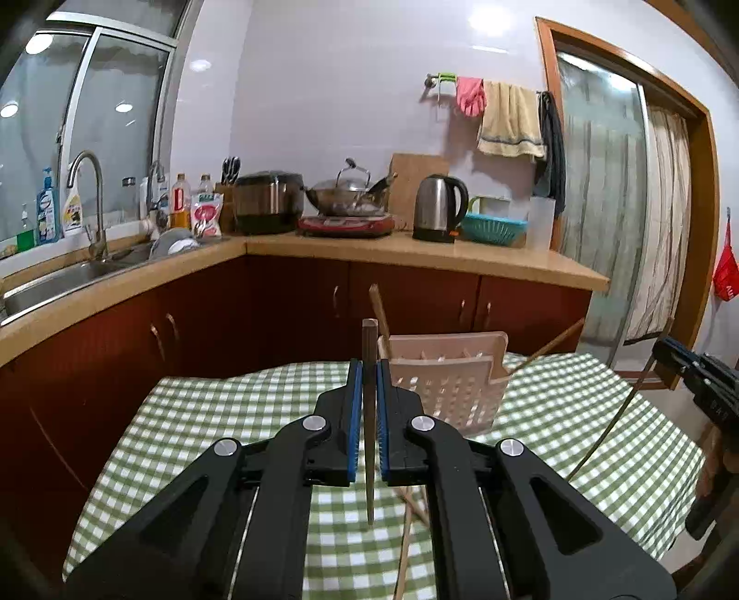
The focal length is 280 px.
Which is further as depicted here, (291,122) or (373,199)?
(291,122)

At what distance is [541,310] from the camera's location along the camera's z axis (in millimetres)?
714

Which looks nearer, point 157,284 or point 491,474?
point 491,474

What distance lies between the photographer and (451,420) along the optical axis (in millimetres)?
354

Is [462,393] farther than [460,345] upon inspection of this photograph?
No

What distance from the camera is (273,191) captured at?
937 millimetres

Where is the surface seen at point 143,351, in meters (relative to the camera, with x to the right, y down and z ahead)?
(-0.514, 0.122, 0.486)

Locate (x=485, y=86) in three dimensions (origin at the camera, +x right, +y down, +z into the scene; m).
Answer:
(0.500, -0.921, 0.909)

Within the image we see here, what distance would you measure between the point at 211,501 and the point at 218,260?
812 mm

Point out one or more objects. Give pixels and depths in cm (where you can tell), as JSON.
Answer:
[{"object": "kitchen counter", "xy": [416, 249], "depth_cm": 77.9}, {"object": "wooden chopstick", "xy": [368, 443]}, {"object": "pale pink perforated utensil basket", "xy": [455, 393], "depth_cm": 33.6}, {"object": "green checked table", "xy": [208, 416], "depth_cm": 38.0}]

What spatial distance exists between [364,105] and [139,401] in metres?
1.44

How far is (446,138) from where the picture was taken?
111.6 centimetres

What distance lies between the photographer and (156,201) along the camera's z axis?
0.87 metres

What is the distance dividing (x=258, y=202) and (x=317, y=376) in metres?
0.70

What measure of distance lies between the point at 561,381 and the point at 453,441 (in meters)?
0.60

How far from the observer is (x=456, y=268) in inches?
28.53

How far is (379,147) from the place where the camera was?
119.8cm

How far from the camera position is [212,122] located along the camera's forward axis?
3.813ft
